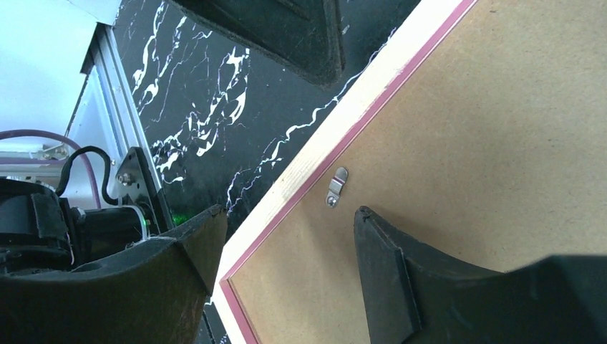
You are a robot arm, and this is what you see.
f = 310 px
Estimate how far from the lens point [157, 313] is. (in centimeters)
The camera is 7.9 centimeters from point [157, 313].

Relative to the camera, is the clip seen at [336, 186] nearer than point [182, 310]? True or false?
False

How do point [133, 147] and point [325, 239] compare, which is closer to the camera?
Point [325, 239], by the look of it.

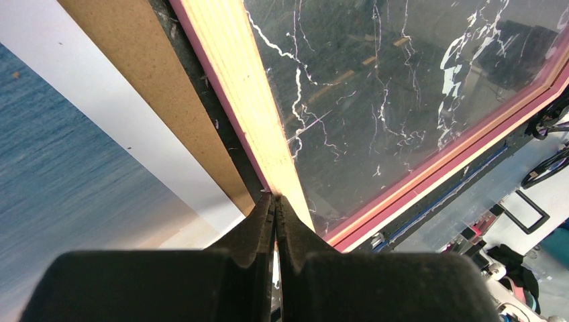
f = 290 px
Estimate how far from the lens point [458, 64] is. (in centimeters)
The camera is 19.7 centimeters from point [458, 64].

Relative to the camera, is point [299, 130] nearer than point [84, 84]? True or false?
False

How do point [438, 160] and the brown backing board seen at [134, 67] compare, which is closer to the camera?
The brown backing board seen at [134, 67], by the look of it.

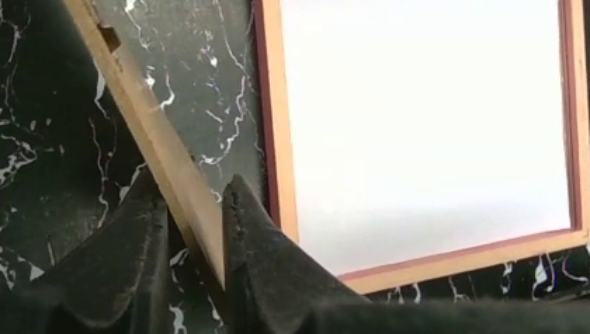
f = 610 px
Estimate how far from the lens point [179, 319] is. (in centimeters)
The camera is 50.2 centimeters from point [179, 319].

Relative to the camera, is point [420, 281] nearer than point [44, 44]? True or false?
False

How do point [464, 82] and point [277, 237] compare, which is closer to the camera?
Point [277, 237], by the look of it.

